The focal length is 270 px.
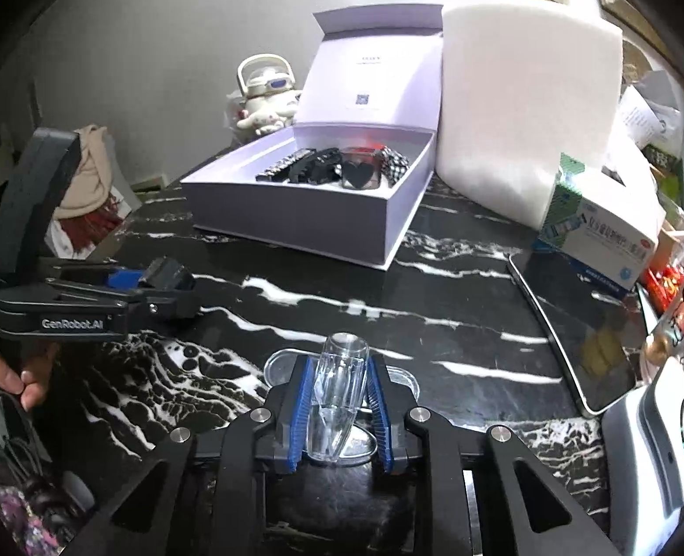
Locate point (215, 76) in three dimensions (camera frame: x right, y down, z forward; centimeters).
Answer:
(-35.4, -58.0, 54.8)

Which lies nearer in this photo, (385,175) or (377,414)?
(377,414)

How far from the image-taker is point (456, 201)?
0.276m

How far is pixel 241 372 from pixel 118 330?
7.5 centimetres

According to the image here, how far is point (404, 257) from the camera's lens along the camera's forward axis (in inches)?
8.21

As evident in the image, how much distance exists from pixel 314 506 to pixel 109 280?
0.200m

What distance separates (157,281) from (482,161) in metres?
0.321

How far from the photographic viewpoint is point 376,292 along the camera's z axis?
0.183 metres

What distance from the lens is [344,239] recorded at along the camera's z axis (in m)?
0.195

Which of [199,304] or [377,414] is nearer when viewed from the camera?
[377,414]

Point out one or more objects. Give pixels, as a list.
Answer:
- clear plastic clip (337,396)

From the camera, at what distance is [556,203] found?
17.1cm

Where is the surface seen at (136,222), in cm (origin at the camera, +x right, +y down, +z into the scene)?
(-31.4, -8.9, 32.0)

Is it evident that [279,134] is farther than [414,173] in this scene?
Yes

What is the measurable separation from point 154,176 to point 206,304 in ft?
3.331

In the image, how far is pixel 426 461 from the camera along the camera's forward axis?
53 millimetres

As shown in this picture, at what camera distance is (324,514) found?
85 mm

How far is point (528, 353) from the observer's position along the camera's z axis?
0.135 metres
